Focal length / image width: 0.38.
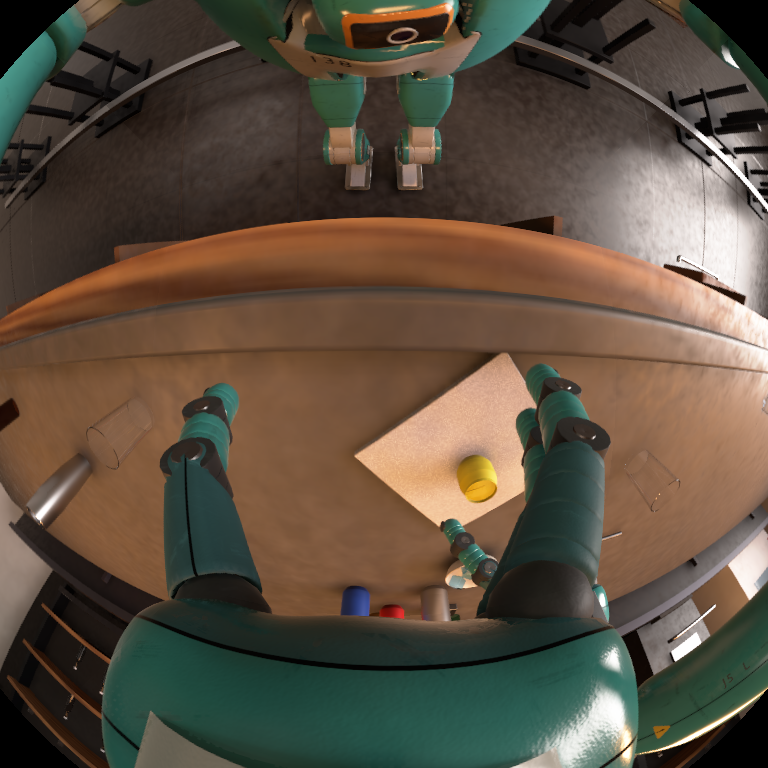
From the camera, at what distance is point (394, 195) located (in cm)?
100.5

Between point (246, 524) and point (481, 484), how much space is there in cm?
40.5

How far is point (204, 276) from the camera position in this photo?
1.168ft

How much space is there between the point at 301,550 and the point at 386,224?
551 mm

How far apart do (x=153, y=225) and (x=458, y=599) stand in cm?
191.2

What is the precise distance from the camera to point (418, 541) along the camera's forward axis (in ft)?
1.49

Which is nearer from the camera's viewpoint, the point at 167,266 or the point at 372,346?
the point at 372,346

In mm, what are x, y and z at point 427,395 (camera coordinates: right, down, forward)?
(49, 13, 333)

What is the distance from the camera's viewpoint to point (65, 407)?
1.173ft

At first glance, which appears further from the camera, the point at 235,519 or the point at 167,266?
the point at 167,266

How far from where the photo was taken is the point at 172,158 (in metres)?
0.86

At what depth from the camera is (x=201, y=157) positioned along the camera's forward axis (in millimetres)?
879

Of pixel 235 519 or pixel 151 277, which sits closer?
pixel 235 519

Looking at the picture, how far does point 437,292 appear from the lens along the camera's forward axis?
25.5 centimetres

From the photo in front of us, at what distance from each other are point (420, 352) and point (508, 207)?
1.10 m

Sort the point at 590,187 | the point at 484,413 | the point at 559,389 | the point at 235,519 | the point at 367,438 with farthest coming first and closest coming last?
1. the point at 590,187
2. the point at 367,438
3. the point at 484,413
4. the point at 559,389
5. the point at 235,519

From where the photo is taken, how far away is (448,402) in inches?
12.82

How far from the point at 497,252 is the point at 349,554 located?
544mm

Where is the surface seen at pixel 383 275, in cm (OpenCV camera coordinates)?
(-0.1, -13.9, 36.2)

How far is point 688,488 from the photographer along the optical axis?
452mm

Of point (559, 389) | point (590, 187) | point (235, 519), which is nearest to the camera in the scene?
point (235, 519)

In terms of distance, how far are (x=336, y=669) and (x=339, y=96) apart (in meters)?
0.72

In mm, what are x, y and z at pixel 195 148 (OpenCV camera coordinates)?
(-870, -1087, 853)
